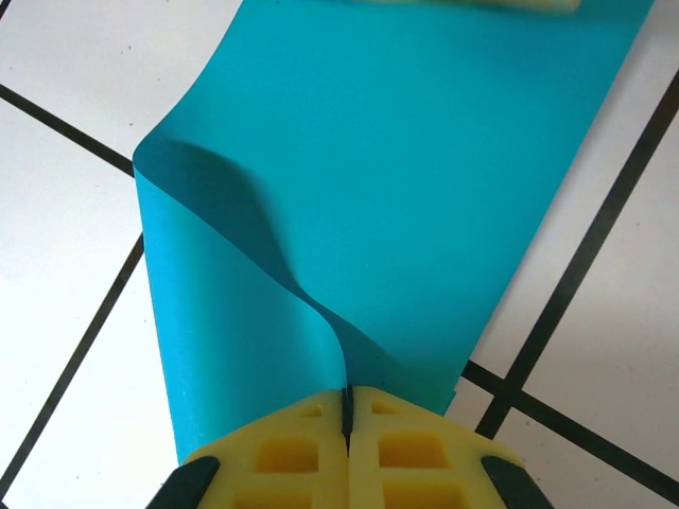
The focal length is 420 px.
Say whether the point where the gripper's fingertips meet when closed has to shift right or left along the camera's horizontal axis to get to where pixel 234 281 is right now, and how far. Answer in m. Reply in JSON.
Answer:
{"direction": "left", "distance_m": 0.028}

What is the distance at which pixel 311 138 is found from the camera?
4.14 inches

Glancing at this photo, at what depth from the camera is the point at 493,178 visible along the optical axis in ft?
0.305

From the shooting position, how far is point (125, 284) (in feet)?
0.383

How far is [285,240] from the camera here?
10.3 centimetres

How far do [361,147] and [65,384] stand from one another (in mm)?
105

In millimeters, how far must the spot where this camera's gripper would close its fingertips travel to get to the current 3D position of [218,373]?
33

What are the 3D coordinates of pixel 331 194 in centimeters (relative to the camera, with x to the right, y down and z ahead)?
(-0.2, -1.6, 10.2)

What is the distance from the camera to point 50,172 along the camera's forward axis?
0.426 feet

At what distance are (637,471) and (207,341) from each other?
0.313 ft

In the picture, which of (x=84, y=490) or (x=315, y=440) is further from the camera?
(x=84, y=490)

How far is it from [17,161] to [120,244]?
0.170ft

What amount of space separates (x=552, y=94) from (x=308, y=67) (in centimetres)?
5.9

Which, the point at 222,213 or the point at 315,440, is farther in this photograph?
the point at 222,213

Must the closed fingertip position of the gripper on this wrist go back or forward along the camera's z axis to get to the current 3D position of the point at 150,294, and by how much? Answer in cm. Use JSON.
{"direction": "forward", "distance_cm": 2.1}

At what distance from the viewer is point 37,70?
0.138 metres

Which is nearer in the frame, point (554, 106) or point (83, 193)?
point (554, 106)

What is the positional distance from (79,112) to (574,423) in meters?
0.159

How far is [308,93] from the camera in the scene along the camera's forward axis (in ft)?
0.350

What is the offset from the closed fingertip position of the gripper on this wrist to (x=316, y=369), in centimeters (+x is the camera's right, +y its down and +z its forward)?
(-0.7, -0.9, 0.4)

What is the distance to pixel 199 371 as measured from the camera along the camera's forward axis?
10.2 centimetres

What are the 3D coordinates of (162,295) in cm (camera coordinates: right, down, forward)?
(-4.6, 0.9, 10.8)

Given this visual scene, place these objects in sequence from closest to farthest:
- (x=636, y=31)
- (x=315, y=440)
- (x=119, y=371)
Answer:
(x=315, y=440)
(x=636, y=31)
(x=119, y=371)

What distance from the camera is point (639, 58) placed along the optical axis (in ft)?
0.301

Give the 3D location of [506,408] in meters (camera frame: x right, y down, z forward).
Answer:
(0.036, 0.032, 0.088)

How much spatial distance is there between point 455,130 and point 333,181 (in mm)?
31

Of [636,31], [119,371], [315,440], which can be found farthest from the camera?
[119,371]
